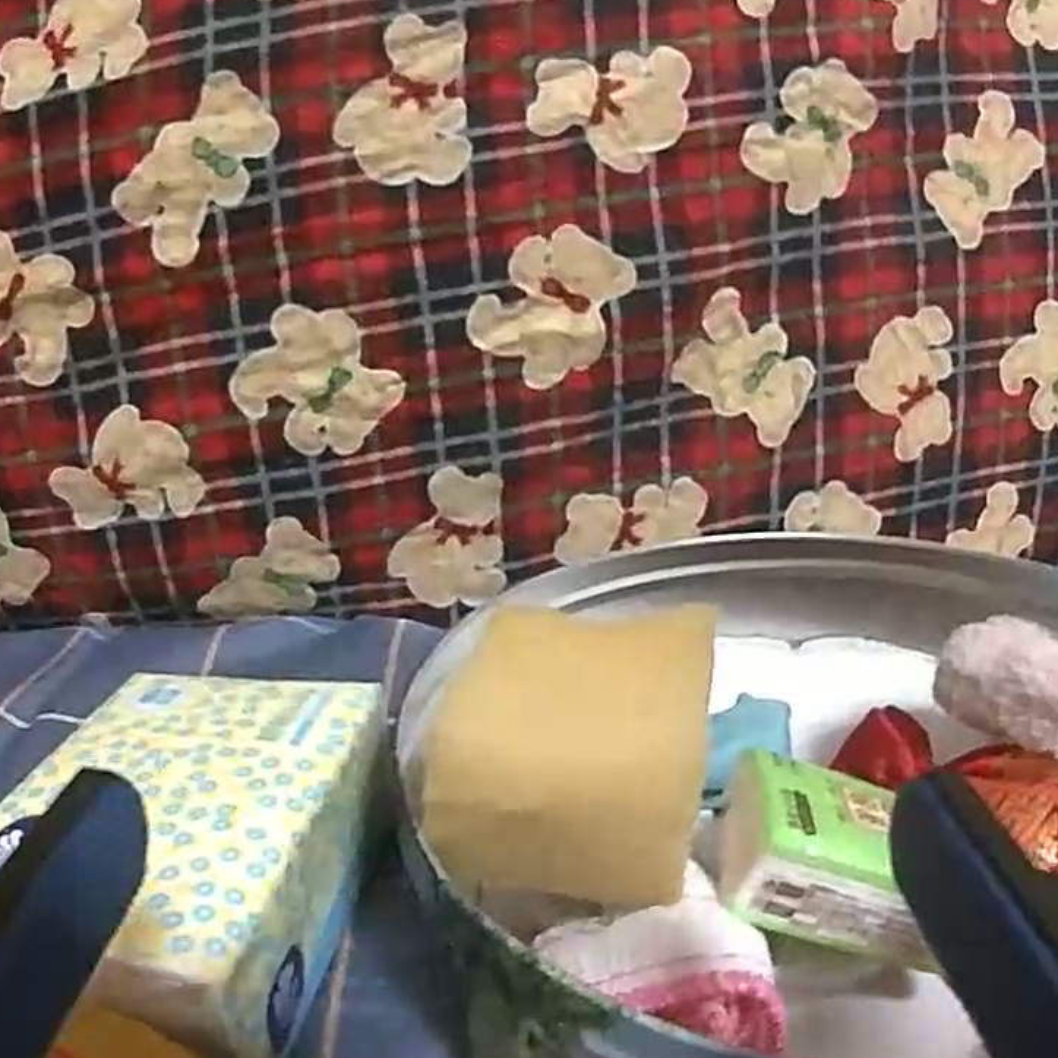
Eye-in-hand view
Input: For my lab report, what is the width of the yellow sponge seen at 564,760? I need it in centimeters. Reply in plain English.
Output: The estimated width of the yellow sponge seen at 564,760 is 5.8 cm.
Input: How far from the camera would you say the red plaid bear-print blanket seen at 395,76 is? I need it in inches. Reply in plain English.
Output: The camera sees the red plaid bear-print blanket seen at 395,76 at a depth of 13.7 in.
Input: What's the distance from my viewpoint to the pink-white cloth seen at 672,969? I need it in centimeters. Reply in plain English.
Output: The depth of the pink-white cloth seen at 672,969 is 15.6 cm.
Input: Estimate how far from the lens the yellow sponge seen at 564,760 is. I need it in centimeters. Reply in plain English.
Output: From the lens, the yellow sponge seen at 564,760 is about 17.3 cm away.
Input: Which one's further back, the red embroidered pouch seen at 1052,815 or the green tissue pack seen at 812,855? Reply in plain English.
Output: Checking the red embroidered pouch seen at 1052,815 against the green tissue pack seen at 812,855, the farther from the camera turns out to be the red embroidered pouch.
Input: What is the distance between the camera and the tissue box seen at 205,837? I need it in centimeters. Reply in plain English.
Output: The tissue box seen at 205,837 appears at a camera distance of 19.9 cm.
